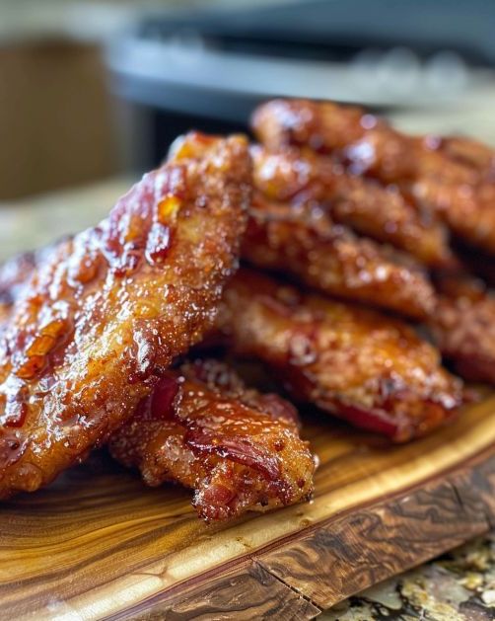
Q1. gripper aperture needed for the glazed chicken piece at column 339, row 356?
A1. Something like 1.3in.

